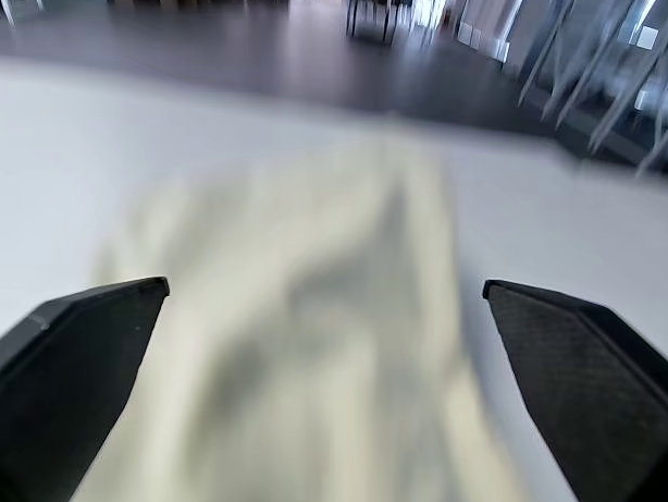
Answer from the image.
- what is distance of the spot at (91, 335) to the camera
- ~6.7 cm
- what is distance of the spot at (546, 380) to the camera
- ~7.2 cm
- what is distance of the spot at (52, 307) to the camera
- ~6.3 cm
- what is distance of the spot at (461, 372) to the camera
- ~16.9 cm
- what is distance of the spot at (554, 358) to the camera
- ~7.0 cm
- what is distance of the spot at (584, 458) to the camera
- ~6.1 cm
- Depth reading at the spot at (534, 389)?
- ~7.6 cm
- Roughly how far is the spot at (554, 358) from the spot at (52, 307) in the actual scene?
- ~10.2 cm
